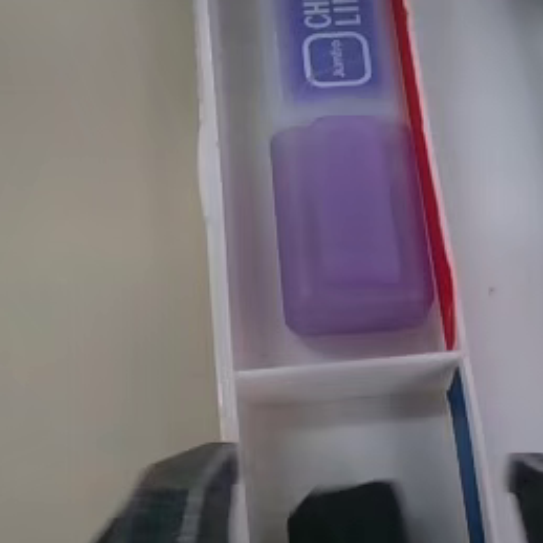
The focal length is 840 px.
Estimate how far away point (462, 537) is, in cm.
13.5
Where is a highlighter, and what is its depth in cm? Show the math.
Location: (340, 198)
Edges: (267, 112), (403, 98)
Size in pixels = √((403 - 267)² + (112 - 98)²) = 137 px
True size ≈ 2.4 cm
Depth = focal length · true size / size in pixels = 840 · 2.4 / 137 = 14.7 cm
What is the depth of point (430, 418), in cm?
14.2
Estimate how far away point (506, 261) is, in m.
0.15
